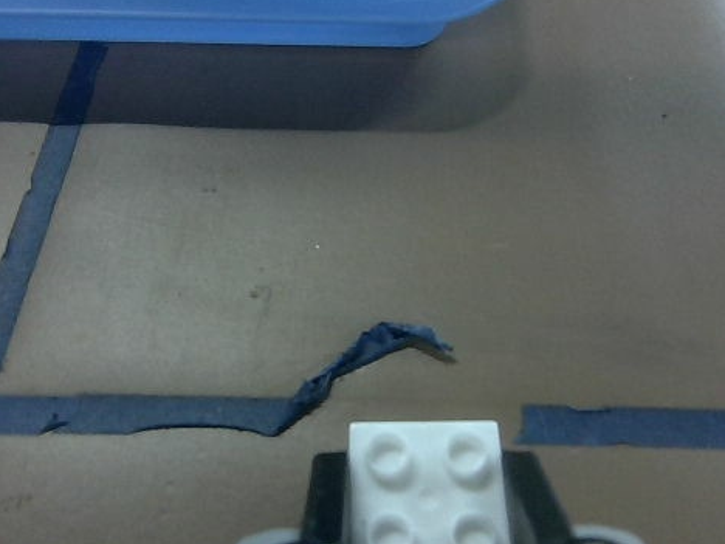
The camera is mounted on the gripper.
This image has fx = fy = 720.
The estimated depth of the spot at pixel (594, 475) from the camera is 17.1 centimeters.
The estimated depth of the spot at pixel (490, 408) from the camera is 18.0 centimeters.
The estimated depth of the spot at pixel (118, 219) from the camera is 20.9 centimeters.
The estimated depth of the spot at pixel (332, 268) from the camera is 20.1 centimeters.
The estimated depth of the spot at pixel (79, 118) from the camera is 22.9 centimeters.
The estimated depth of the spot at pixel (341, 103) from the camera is 23.3 centimeters.
